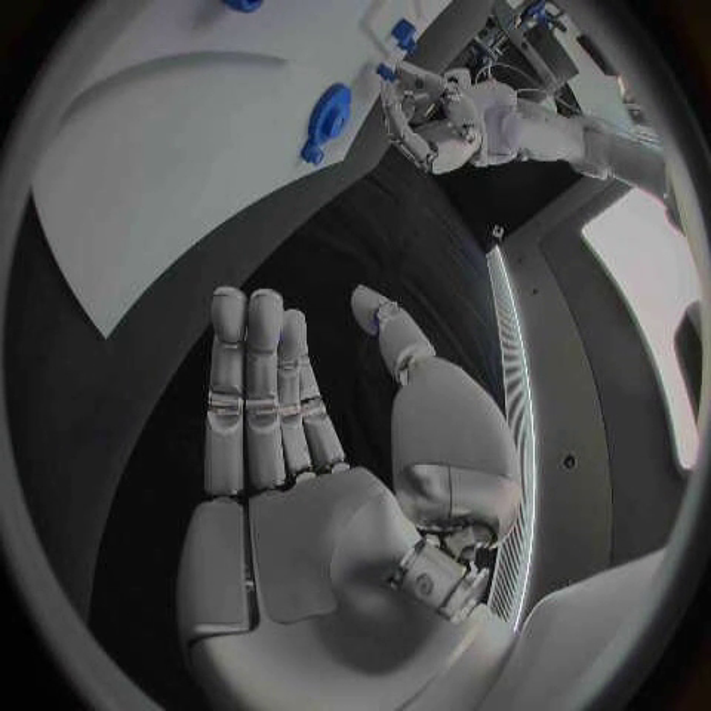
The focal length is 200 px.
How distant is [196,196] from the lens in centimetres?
9.5

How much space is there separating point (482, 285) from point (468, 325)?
756mm

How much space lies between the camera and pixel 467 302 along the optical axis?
1411 millimetres

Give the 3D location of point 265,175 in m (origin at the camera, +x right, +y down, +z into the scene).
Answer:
(-0.082, -0.140, 0.154)

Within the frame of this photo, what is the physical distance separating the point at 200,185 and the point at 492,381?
5.310 feet

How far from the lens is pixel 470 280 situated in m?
1.61

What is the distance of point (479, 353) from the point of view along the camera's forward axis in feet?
4.11

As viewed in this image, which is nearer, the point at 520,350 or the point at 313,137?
the point at 313,137

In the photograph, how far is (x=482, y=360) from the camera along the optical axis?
1240 millimetres

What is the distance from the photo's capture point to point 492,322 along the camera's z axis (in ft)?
5.10

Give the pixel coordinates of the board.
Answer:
(165, 134)

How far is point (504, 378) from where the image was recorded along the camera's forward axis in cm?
129.2

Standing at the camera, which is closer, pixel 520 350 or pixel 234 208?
pixel 234 208

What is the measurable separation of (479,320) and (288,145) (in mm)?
1687

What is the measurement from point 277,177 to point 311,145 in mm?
48

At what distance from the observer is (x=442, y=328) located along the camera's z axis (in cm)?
112.8

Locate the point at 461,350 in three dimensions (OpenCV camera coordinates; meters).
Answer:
(0.703, -0.021, 1.151)
